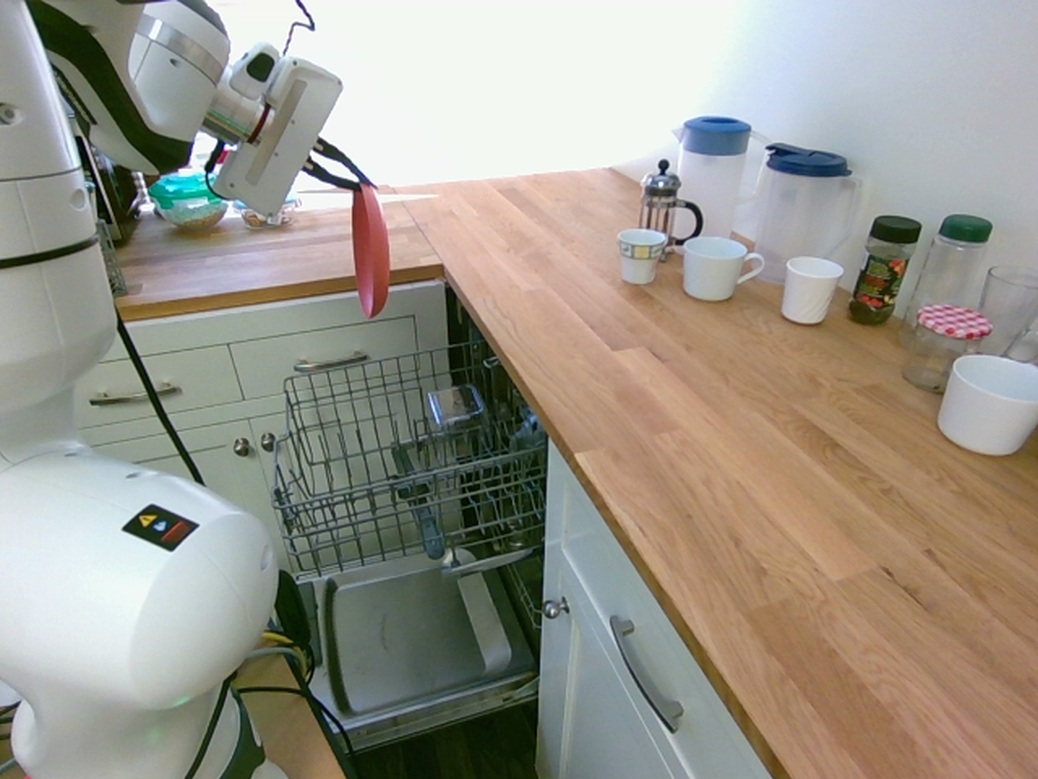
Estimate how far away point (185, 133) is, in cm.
63.5
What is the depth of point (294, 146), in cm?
79.4
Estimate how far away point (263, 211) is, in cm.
81.7
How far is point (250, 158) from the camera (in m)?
0.78
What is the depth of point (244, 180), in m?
0.79
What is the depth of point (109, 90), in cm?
50.5
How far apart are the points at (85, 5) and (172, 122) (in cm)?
18.3
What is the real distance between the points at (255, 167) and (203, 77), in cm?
16.4
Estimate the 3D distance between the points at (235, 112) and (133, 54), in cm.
13.7
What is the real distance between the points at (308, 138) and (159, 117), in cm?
21.6
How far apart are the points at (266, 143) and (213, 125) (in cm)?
6.6
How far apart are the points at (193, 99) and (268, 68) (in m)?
0.13
